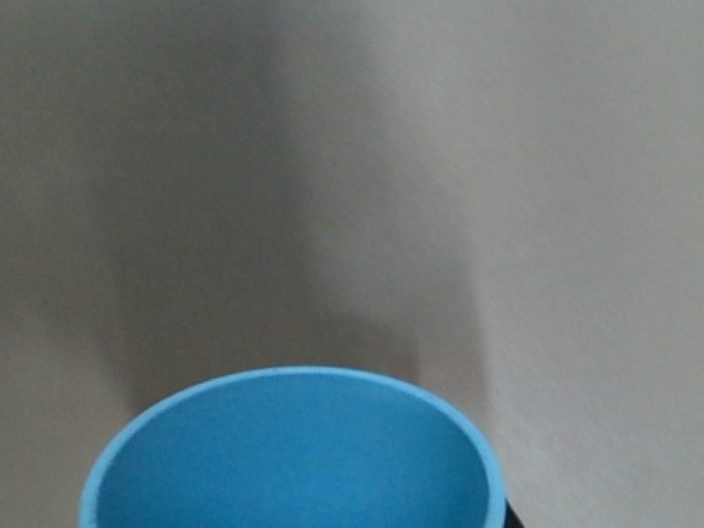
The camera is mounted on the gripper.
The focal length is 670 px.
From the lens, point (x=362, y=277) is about 8 in away.
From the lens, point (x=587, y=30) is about 8 in away.
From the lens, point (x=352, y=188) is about 7 in away.
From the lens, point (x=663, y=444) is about 8 in away.
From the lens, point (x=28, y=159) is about 7 in away.
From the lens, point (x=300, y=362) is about 8 in away.
